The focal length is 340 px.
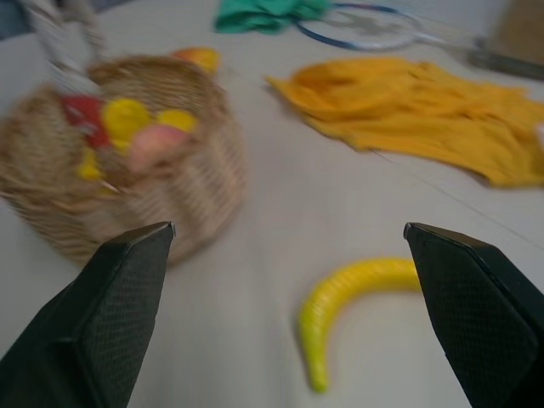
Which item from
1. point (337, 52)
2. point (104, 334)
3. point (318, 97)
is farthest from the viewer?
point (337, 52)

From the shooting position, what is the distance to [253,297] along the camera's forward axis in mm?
270

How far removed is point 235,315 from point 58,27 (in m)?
0.214

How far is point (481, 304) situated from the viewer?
67 millimetres

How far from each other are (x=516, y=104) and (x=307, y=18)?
0.395 meters

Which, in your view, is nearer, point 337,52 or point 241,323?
point 241,323

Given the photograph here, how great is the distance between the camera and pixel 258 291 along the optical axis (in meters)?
0.273

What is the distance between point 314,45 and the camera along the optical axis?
0.583m

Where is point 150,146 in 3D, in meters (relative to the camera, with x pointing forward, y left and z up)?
(0.248, 0.085, 0.042)

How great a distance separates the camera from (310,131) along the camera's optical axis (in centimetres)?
42.0

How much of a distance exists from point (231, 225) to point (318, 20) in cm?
52.3

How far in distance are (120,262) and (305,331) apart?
18.6 cm

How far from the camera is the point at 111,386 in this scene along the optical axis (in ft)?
0.206

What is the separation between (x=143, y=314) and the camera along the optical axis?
79 mm

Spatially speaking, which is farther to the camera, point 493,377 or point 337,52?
point 337,52

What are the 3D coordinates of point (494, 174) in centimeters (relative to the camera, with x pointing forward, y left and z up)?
(33.9, -23.2, 2.9)

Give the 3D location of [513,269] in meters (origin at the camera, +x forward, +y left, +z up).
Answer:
(0.067, -0.050, -0.014)

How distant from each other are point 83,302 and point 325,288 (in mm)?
200

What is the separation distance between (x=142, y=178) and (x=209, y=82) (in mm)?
127

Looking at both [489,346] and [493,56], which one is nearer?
[489,346]

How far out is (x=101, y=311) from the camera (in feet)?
0.197

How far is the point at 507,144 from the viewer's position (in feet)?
1.182

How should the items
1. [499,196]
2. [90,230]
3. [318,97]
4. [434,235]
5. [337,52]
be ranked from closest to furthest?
[434,235]
[90,230]
[499,196]
[318,97]
[337,52]
